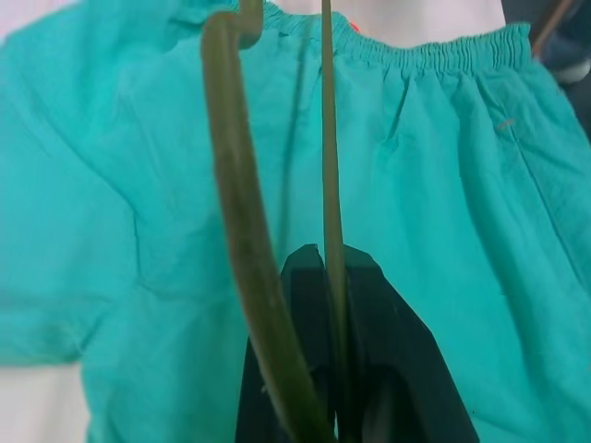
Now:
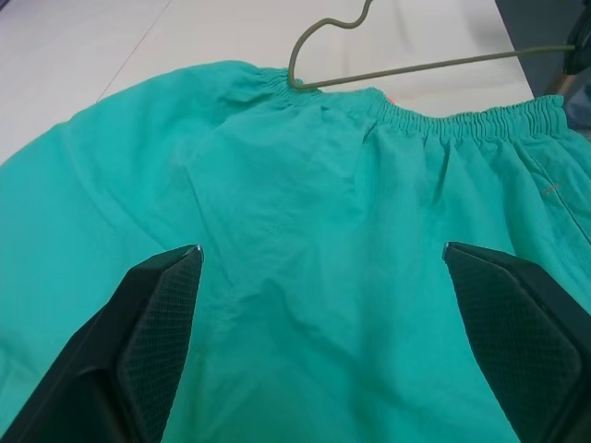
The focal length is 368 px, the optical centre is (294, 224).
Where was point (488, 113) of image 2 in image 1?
[453, 44]
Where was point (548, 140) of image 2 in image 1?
[510, 73]
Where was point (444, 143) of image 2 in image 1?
[405, 76]
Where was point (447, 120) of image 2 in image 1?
[411, 51]
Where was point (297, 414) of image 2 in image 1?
[237, 340]
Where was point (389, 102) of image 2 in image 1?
[352, 30]
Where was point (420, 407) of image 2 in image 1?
hidden
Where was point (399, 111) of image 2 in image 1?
[362, 39]
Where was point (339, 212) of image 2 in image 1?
[290, 146]
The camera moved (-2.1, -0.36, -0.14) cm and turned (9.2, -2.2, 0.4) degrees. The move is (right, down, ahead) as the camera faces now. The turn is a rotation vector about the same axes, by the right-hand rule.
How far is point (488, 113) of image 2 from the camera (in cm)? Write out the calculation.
Match in image 1: (453, 44)
Lens distortion: small
Corrected for the turn = (453, 44) rotated by (-9.2, 2.2, -0.4) degrees = (458, 109)
Shift in x = 458 - 488 = -30 px
Pixels from centre = 458 - 294 = 164 px
Depth = (focal length * move right - pixels from centre * move ahead) / shift = (368 * (-2.1) - 164 * (-0.14)) / (-30) = (-772.8 - (-22.96)) / (-30) = -749.84 / (-30) = 25.0 cm
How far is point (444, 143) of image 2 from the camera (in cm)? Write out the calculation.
Match in image 1: (405, 76)
Lens distortion: small
Corrected for the turn = (405, 76) rotated by (-9.2, 2.2, -0.4) degrees = (414, 139)
Shift in x = 414 - 444 = -30 px
Pixels from centre = 414 - 294 = 120 px
Depth = (focal length * move right - pixels from centre * move ahead) / shift = (368 * (-2.1) - 120 * (-0.14)) / (-30) = (-772.8 - (-16.8)) / (-30) = -756 / (-30) = 25.2 cm
